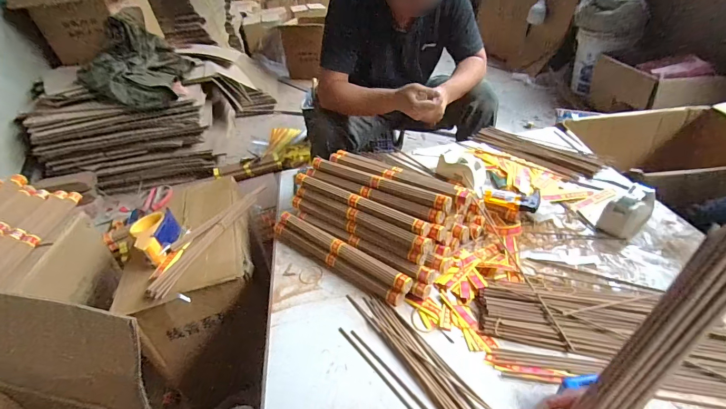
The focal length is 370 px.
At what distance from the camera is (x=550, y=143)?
3.173 feet

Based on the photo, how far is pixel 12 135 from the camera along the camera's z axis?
5.169 ft

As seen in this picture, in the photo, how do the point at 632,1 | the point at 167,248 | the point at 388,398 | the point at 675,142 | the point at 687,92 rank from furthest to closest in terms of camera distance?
1. the point at 632,1
2. the point at 687,92
3. the point at 675,142
4. the point at 167,248
5. the point at 388,398

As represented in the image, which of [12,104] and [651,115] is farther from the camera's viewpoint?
[12,104]

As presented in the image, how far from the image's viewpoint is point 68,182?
1571 millimetres

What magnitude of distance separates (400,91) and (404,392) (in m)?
0.73

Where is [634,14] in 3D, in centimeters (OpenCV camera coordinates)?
(135.0, -94.4, 181.6)

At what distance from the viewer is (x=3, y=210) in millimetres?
825

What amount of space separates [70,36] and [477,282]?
2.29 meters

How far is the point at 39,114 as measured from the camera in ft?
4.79

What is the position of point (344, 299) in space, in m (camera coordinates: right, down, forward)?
(-0.031, 0.162, 0.623)

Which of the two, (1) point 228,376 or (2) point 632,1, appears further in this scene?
(2) point 632,1

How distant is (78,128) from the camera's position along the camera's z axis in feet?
5.30

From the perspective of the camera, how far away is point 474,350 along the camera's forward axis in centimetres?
52.7

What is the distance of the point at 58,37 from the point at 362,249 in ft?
6.86

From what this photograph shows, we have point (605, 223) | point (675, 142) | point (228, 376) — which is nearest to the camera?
point (605, 223)

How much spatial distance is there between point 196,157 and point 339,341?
1.53 metres

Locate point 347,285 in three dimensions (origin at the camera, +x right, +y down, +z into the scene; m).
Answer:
(-0.027, 0.144, 0.646)

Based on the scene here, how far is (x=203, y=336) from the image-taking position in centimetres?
80.7

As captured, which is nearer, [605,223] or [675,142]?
[605,223]

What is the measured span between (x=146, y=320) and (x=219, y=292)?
146mm

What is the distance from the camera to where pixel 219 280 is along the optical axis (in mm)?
751

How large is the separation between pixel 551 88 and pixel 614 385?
97.46 inches
